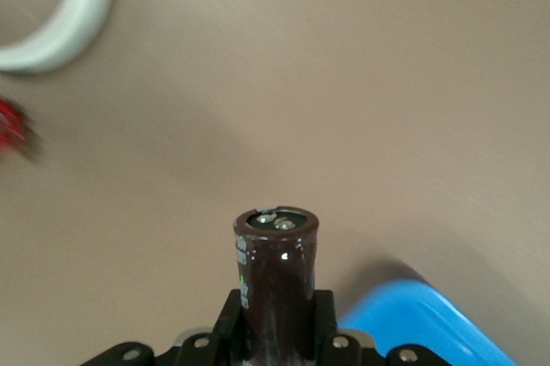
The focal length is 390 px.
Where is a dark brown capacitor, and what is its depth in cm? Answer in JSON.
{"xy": [275, 296], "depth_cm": 12.9}
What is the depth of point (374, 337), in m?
0.323
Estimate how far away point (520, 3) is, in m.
0.282
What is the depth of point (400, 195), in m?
0.308
